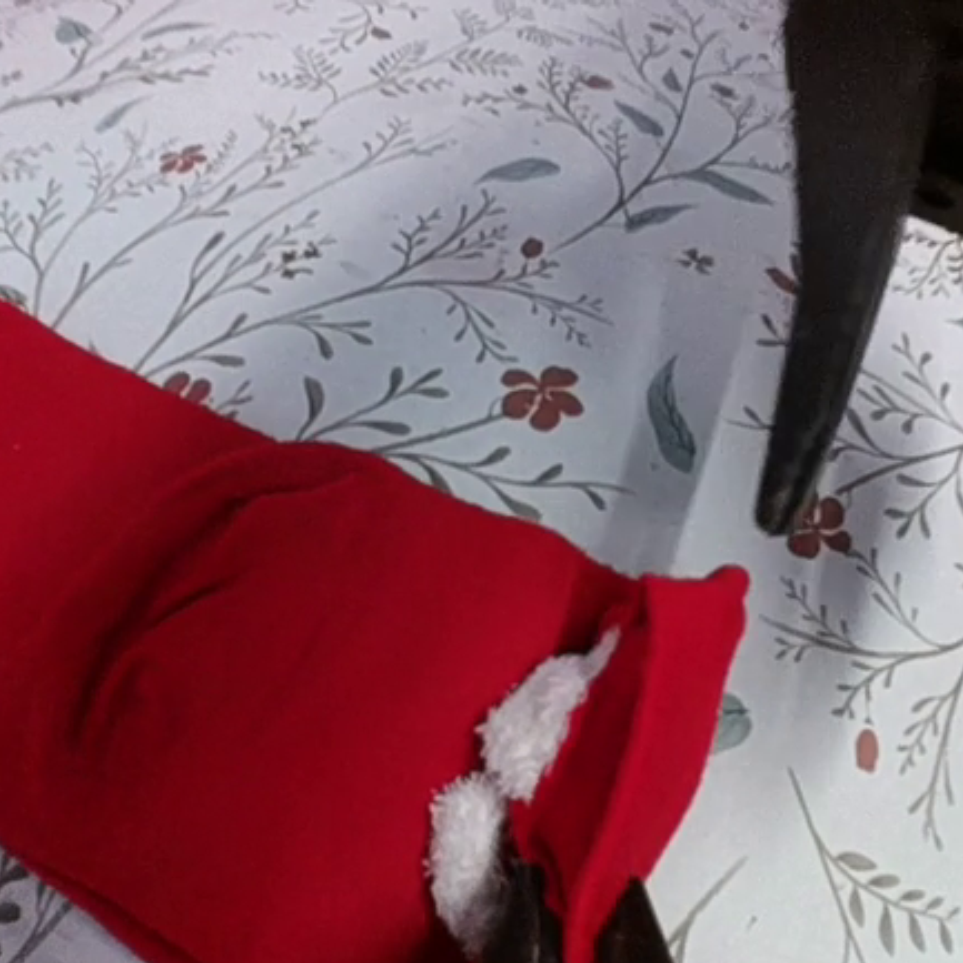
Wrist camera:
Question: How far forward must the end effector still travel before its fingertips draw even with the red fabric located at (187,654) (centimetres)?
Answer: Roughly 2 cm ahead of the tips.

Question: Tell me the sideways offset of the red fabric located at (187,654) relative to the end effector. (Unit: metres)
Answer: 0.06 m to the left.

